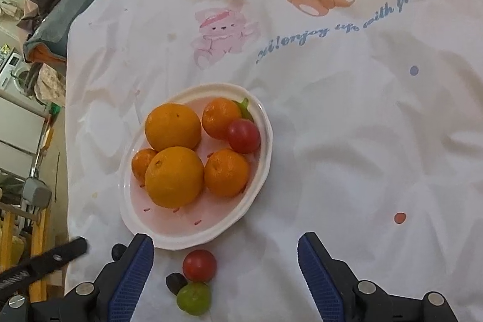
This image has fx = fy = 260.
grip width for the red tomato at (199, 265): 3 cm.
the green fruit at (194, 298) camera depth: 21 cm.
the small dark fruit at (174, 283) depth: 23 cm.
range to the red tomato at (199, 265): 22 cm.
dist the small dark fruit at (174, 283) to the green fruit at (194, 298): 3 cm.
